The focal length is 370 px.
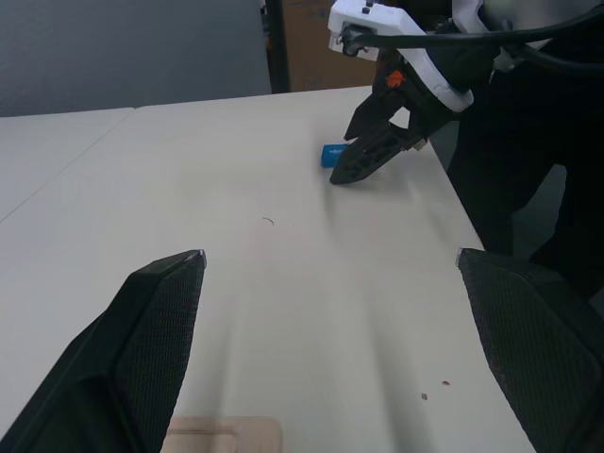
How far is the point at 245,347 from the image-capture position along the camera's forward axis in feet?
0.635

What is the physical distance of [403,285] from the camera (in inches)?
8.61

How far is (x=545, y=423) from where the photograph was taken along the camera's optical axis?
6.8 cm

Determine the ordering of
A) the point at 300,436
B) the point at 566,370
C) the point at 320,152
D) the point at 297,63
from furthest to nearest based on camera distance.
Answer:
the point at 297,63, the point at 320,152, the point at 300,436, the point at 566,370

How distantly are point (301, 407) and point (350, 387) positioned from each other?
0.079ft

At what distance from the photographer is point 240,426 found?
0.159 m

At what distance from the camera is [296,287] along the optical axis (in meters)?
0.226

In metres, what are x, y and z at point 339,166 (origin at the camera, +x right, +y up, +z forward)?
(0.031, 0.051, 0.309)

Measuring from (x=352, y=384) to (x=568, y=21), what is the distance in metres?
0.215

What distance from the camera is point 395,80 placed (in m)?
0.260

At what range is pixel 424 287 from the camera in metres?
0.216

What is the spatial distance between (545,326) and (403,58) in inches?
8.98

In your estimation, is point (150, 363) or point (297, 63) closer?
point (150, 363)

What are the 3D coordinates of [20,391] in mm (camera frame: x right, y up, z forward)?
(-141, -82, 186)

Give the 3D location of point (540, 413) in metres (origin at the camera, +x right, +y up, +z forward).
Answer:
(0.045, -0.035, 0.070)

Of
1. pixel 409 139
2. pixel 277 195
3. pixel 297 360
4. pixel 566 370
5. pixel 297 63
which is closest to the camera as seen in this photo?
pixel 566 370

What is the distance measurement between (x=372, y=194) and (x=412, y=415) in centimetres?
17.7

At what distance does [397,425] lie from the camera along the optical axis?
0.156 metres

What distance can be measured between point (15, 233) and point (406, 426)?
32.8cm

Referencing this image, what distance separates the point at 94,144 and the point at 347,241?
1.194ft

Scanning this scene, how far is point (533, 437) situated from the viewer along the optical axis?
0.072m

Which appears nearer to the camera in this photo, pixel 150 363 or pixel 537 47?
pixel 150 363
